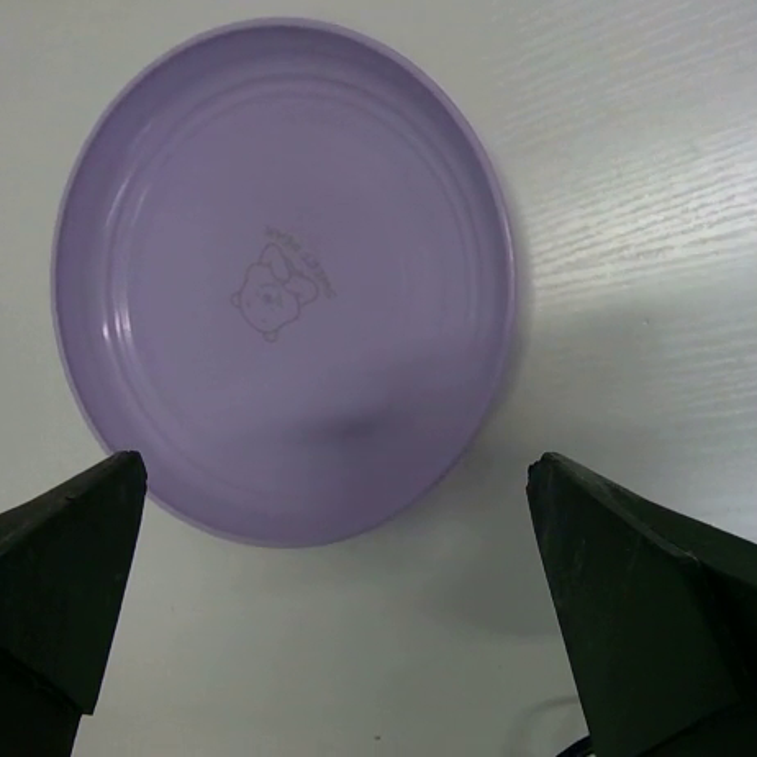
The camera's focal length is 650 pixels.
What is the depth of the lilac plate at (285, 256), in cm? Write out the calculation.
Real size ≈ 19.6 cm
Edge pixels: (284, 22), (284, 544)
Size in pixels = 544 − 22 = 522 px
Depth = focal length × real size / size in pixels = 650 × 19.6 / 522 = 24.4 cm
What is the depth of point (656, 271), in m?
0.212
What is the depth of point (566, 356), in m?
0.226
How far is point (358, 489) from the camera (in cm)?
25.9
